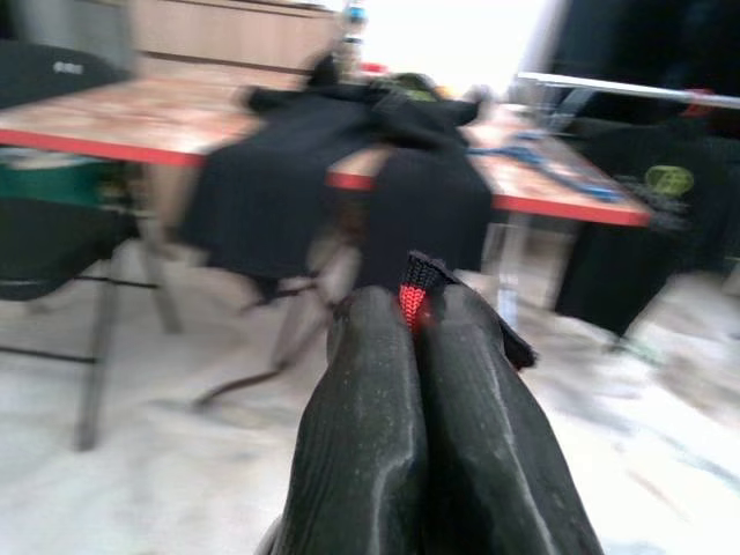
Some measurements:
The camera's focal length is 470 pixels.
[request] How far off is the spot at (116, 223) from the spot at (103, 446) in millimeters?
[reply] ~472 millimetres
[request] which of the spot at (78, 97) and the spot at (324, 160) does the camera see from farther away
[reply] The spot at (78, 97)
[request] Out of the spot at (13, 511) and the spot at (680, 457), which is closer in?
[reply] The spot at (13, 511)
